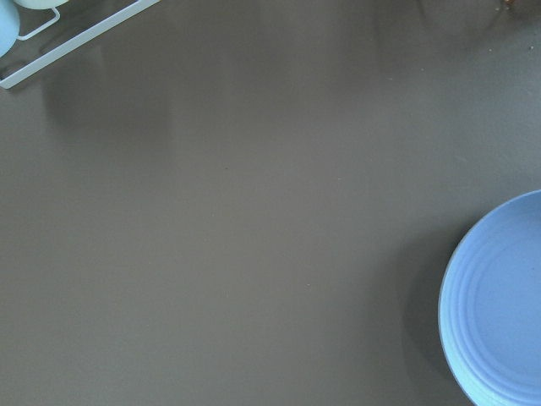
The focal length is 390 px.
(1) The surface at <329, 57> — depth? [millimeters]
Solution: The surface at <329, 57> appears at a camera distance of 375 millimeters.
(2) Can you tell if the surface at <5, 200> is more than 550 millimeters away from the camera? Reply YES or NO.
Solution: NO
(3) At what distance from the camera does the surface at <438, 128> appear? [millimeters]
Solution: Looking through the camera, the surface at <438, 128> is about 373 millimeters away.
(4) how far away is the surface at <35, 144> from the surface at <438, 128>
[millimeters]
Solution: Straight-line distance, the surface at <438, 128> to the surface at <35, 144>: 383 millimeters.
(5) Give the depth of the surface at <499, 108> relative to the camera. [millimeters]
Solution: The scene depth at the surface at <499, 108> is 374 millimeters.
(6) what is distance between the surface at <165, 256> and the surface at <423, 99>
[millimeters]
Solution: The distance from the surface at <165, 256> to the surface at <423, 99> is 287 millimeters.
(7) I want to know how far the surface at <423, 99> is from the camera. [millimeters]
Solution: Looking through the camera, the surface at <423, 99> is about 374 millimeters away.
